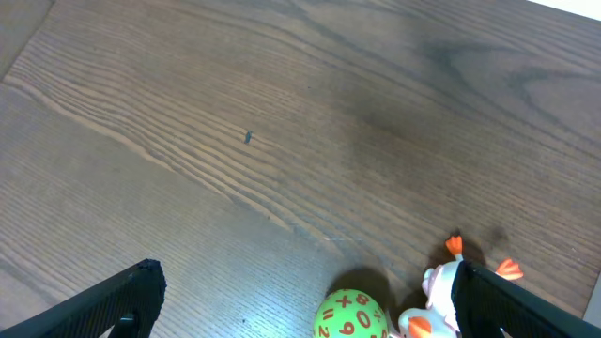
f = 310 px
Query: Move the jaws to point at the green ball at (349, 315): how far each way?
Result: right: 40 mm, down: 148 mm
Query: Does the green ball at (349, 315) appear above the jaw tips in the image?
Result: no
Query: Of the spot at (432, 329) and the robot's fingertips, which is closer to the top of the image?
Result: the robot's fingertips
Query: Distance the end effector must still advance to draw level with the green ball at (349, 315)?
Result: 102 mm
